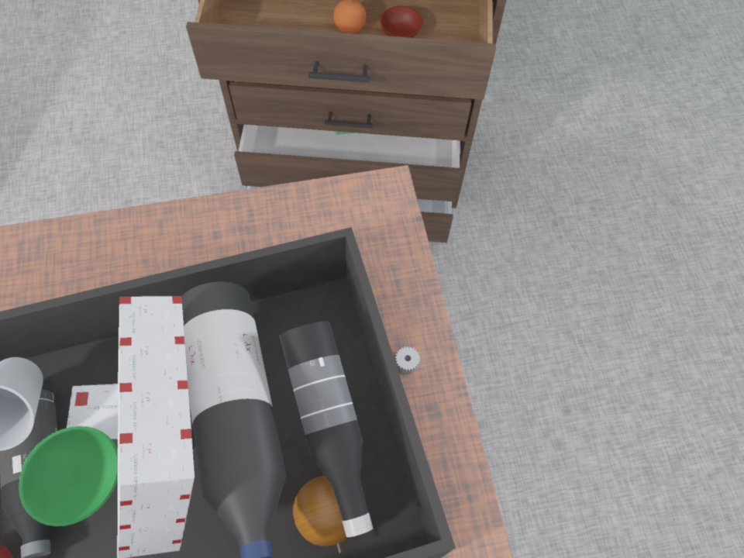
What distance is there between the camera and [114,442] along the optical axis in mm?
786

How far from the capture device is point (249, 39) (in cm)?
115.6

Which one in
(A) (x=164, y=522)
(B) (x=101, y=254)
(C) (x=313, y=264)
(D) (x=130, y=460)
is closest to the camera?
(D) (x=130, y=460)

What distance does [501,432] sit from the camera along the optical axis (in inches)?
61.49

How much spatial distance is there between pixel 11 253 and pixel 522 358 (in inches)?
45.07

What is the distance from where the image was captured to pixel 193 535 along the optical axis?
2.621 ft

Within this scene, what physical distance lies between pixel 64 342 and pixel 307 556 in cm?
42.1

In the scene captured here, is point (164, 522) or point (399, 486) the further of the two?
point (399, 486)

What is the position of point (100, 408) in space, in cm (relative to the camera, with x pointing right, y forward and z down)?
(-32.1, 79.0, 15.3)

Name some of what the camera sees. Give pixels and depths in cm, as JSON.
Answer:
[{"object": "bottle", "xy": [328, 417], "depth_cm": 72.3}]

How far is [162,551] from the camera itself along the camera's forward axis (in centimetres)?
68.8

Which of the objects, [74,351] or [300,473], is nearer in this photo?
[300,473]

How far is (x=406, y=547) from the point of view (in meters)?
0.797

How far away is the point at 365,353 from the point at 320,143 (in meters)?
0.943

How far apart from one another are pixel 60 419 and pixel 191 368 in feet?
0.802

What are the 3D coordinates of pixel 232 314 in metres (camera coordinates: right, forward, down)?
(-0.162, 0.772, 0.041)

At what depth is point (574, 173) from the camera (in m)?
1.899

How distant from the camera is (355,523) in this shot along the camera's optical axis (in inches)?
28.10
